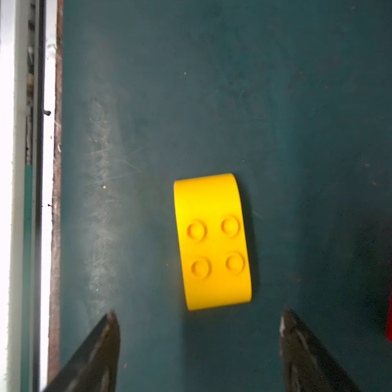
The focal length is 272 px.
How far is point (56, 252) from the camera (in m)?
0.153
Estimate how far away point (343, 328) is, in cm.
15.2
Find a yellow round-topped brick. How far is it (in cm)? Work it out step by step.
Position in the image: (213, 241)
Opposite edges: (179, 245), (246, 238)
Apparent span = sqrt((246 - 179)^2 + (245 - 238)^2) = 67 px
True span ≈ 3.3 cm
Depth = focal length * true span / apparent span = 272 * 3.3 / 67 = 13.4 cm
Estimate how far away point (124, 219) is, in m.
0.155
